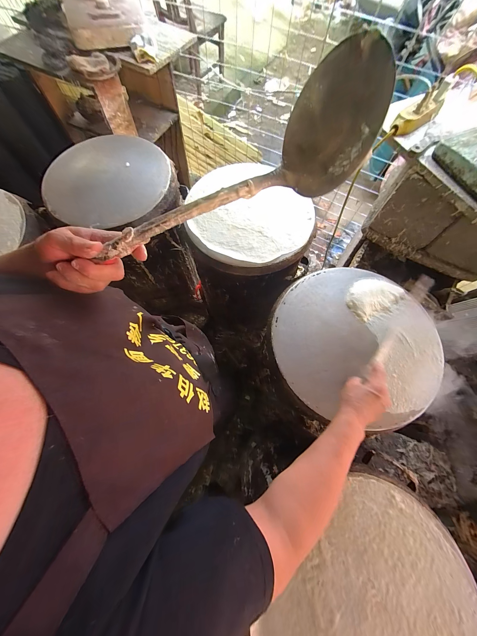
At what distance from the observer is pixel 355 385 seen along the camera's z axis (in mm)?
399

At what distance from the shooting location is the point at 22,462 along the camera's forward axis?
0.451 ft

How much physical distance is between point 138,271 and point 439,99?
1.031 m

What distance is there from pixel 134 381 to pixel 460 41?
1.946m

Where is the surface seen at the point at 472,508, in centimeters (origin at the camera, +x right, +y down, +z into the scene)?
(78.9, 64.2, 72.9)

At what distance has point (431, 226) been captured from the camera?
0.633 metres

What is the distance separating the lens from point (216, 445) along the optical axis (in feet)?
3.962

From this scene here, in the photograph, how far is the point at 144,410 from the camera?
0.219m

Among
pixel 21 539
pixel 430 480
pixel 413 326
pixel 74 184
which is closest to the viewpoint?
pixel 21 539

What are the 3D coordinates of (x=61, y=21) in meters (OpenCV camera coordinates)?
(-0.613, -1.030, 0.754)

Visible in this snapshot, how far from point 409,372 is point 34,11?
1585 millimetres

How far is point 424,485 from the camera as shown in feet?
2.571

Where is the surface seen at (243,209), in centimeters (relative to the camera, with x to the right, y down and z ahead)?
(1.5, -30.5, 60.9)

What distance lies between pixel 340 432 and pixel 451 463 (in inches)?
33.11

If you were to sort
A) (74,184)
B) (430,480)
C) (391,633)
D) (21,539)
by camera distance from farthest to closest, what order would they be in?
(430,480)
(74,184)
(391,633)
(21,539)

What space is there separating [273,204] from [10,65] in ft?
3.999

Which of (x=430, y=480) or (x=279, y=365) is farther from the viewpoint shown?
(x=430, y=480)

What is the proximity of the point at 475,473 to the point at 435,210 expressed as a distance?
855 millimetres

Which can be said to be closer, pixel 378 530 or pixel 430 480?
pixel 378 530

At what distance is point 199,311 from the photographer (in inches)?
47.89

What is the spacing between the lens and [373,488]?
0.398m

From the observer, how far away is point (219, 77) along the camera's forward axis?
197.9 cm

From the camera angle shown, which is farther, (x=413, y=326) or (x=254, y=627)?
(x=413, y=326)
